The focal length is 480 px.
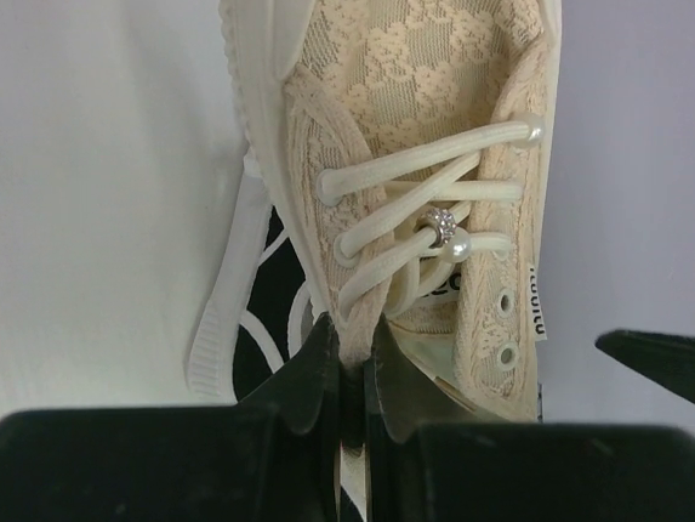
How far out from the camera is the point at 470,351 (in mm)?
133

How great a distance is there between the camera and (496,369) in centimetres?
13.9

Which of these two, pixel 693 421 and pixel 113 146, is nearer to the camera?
pixel 113 146

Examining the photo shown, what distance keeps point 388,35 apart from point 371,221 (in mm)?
53

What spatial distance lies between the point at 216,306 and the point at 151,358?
0.04 m

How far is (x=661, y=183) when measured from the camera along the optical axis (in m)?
0.45

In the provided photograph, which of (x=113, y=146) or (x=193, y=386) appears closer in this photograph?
(x=113, y=146)

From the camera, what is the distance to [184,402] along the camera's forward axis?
0.28m

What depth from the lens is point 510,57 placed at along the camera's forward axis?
13.0 cm

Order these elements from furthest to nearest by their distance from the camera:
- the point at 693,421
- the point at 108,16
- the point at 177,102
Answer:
the point at 693,421, the point at 177,102, the point at 108,16

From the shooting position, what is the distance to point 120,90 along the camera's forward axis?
0.798 ft

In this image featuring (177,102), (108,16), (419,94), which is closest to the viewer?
(419,94)

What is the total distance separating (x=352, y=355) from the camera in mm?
105

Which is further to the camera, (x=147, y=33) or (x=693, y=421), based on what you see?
(x=693, y=421)

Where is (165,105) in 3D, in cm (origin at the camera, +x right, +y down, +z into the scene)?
(-10.0, -8.5, 25.9)

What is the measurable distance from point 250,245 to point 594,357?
1.445 feet

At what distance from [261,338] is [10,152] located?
0.14 metres

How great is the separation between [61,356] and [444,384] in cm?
19.3

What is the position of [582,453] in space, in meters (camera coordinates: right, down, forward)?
(0.016, 0.013, 0.031)

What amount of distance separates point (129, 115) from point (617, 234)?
1.519ft

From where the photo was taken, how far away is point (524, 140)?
126 mm

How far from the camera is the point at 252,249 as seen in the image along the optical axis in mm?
263

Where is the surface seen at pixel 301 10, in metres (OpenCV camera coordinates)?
(-0.011, -0.060, 0.113)
